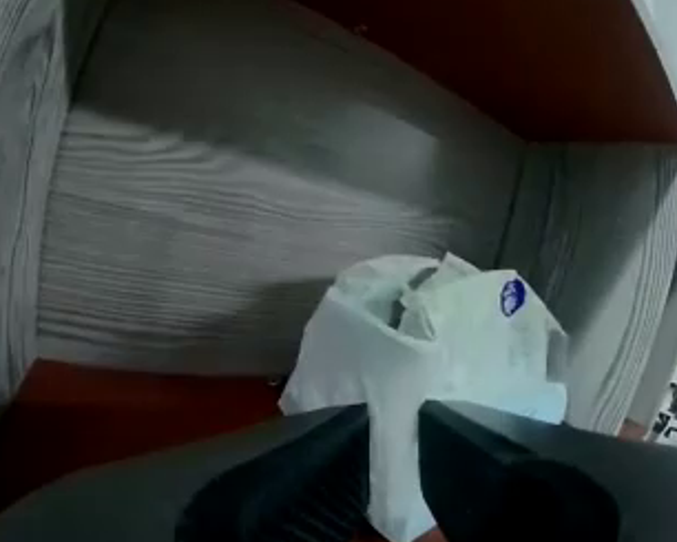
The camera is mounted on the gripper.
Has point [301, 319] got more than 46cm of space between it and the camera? no
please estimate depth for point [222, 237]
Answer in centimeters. 16.7cm
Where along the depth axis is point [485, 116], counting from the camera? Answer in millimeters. 212mm
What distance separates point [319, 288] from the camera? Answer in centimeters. 19.7cm
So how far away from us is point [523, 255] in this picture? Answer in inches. 9.5in
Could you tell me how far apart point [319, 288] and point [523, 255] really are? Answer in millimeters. 166mm
